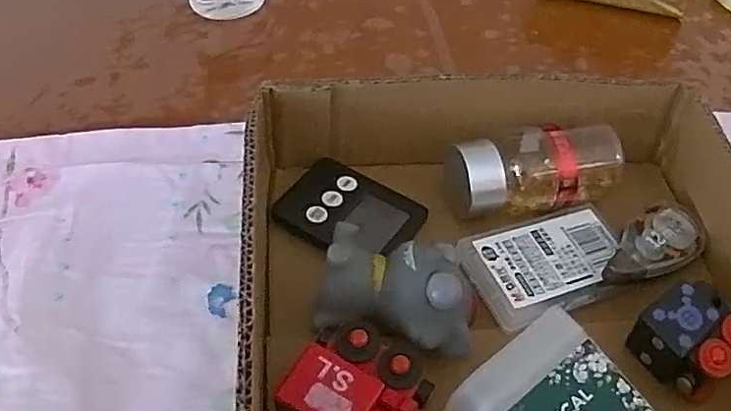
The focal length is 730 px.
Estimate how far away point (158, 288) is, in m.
0.372
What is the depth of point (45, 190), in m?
0.416
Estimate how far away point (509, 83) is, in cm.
36.0
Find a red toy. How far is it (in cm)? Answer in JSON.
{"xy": [355, 386], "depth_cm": 28.4}
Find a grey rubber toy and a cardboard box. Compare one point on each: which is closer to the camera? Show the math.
Grey rubber toy: at (415, 293), depth ≈ 30.1 cm
Cardboard box: at (393, 129), depth ≈ 38.4 cm
Comparison: 30.1 < 38.4
Answer: grey rubber toy
